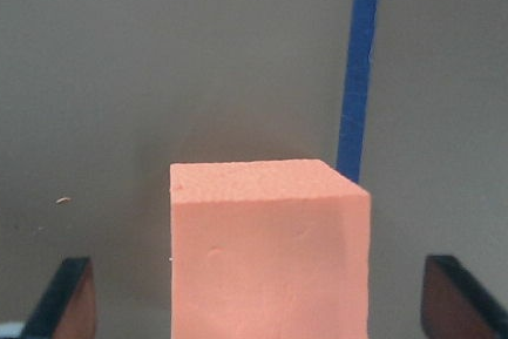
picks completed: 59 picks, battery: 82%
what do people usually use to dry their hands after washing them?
a towel
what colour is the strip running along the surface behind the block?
the strip is blue.
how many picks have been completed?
59 picks have been completed.
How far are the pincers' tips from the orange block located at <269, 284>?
around 0.2 in
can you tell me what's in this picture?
a salmon-orange block sits on a grey surface between two dark gripper fingertips, with a strip of what looks like tape behind it.
